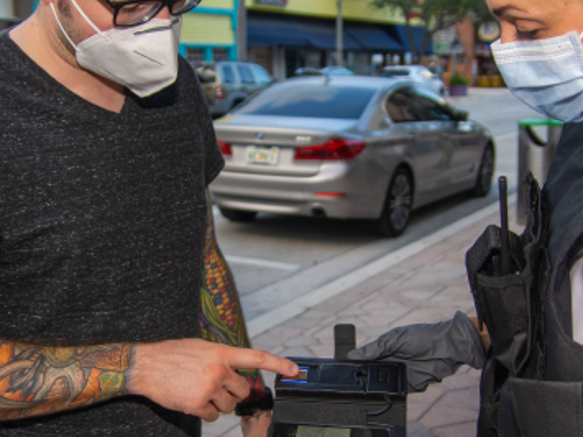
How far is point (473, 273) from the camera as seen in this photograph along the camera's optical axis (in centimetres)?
152

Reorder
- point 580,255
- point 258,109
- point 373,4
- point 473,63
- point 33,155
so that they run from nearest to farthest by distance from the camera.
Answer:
point 580,255, point 33,155, point 258,109, point 373,4, point 473,63

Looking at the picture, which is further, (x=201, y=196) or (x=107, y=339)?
(x=201, y=196)

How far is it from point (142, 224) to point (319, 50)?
4391cm

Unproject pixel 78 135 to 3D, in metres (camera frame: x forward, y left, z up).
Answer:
(1.54, 0.43, 0.17)

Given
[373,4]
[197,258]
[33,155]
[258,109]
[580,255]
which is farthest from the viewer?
[373,4]

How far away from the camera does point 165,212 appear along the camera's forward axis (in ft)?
5.46

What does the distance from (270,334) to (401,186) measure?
336cm

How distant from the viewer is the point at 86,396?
1.38 metres

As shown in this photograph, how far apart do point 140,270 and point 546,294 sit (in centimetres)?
79

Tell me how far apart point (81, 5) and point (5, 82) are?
258 mm

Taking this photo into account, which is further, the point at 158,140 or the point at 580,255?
the point at 158,140

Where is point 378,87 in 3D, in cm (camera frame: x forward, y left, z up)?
(805, -91, 137)

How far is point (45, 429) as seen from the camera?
149 cm

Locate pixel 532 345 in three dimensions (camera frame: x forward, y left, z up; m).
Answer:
(1.34, -0.42, -0.22)

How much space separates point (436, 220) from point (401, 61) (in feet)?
158

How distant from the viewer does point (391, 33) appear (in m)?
51.0

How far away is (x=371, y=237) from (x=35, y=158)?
21.9 feet

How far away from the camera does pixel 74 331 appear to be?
59.1 inches

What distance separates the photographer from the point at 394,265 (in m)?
6.81

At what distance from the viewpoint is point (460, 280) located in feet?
20.5

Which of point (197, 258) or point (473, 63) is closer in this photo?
point (197, 258)

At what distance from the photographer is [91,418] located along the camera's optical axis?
1.52m
